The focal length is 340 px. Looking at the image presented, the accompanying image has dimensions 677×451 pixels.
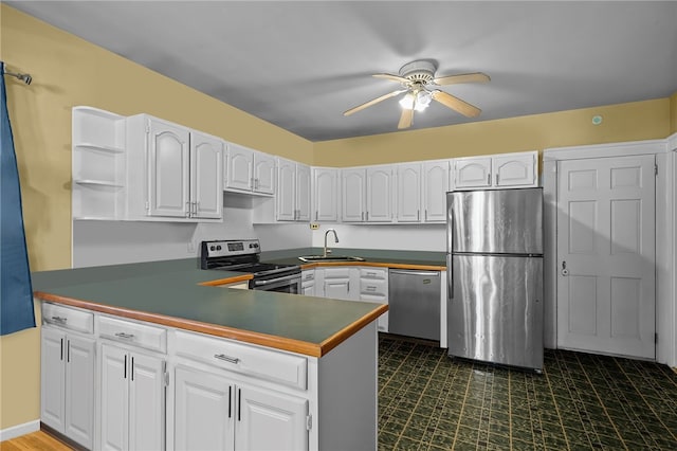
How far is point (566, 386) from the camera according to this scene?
113 inches

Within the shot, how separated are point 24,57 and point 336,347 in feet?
8.26

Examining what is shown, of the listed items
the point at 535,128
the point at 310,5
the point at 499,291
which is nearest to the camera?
the point at 310,5

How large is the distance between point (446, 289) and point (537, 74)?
2.14 m

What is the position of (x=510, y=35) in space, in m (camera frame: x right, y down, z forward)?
(1.14, -1.26, 2.27)

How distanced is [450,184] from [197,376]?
11.1 ft

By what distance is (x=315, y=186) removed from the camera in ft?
15.2

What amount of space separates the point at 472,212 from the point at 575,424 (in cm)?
184

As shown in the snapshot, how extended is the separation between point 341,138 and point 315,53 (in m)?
2.45

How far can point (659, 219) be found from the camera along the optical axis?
3.42 meters

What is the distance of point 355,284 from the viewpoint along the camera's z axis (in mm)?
4160

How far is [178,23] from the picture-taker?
2.17 metres

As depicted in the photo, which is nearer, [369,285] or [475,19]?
[475,19]

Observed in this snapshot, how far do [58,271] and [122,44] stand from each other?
63.1 inches

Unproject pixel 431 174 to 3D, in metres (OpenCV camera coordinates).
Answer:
(1.11, -0.62, 4.13)

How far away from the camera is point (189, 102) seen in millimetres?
3152

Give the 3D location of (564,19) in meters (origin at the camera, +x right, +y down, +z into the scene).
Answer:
(1.38, -1.26, 2.11)

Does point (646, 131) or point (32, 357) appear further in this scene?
point (646, 131)

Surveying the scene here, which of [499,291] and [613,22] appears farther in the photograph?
[499,291]

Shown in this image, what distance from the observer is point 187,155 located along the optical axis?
2787 mm

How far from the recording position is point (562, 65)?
2.69 metres

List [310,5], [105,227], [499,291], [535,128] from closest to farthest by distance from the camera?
[310,5] < [105,227] < [499,291] < [535,128]

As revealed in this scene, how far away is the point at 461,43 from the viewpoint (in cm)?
237
